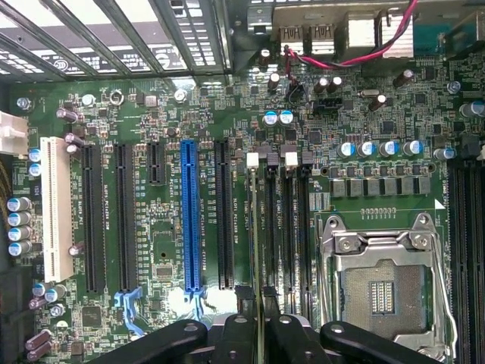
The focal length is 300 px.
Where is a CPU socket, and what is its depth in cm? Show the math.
Location: (382, 291)
Edges: (320, 291), (445, 285)
Span in pixels = sqrt((445 - 320)**2 + (291 - 285)**2) = 125 px
Actual span ~ 7.6 cm
Distance = focal length * actual span / span in pixels = 300 * 7.6 / 125 = 18.2 cm
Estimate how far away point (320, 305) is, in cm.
18.4
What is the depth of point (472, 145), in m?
0.169
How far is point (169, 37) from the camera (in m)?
0.142
